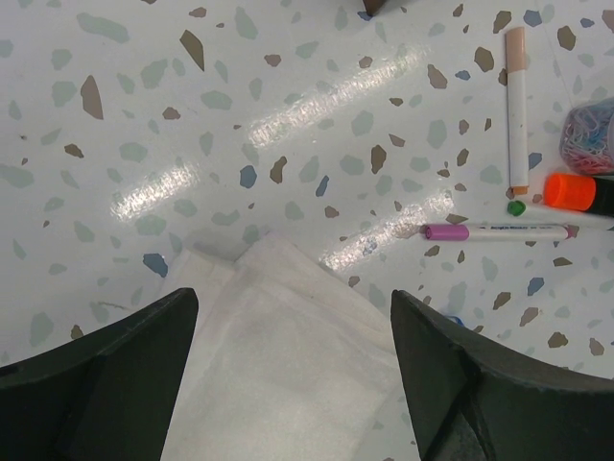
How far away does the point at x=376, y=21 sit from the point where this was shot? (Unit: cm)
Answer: 26.4
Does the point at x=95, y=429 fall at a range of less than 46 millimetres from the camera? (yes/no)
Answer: no
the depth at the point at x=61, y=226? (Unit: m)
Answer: 0.250
